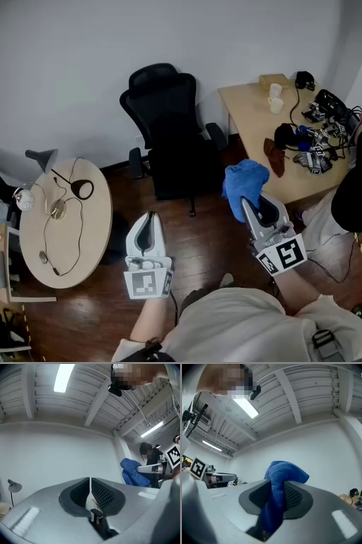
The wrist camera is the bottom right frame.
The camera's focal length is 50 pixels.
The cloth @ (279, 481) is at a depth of 9.5 centimetres.
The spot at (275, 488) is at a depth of 9.1 centimetres.
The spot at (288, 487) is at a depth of 7.6 centimetres.
